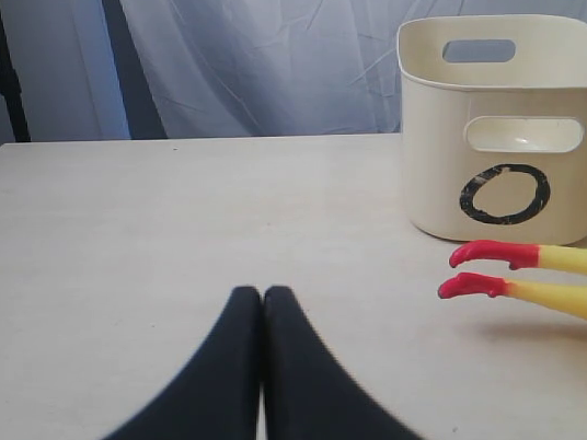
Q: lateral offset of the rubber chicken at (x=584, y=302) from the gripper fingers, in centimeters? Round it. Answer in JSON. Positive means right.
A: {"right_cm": 21}
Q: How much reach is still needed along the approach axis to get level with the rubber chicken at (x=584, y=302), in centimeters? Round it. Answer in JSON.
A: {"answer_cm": 20}
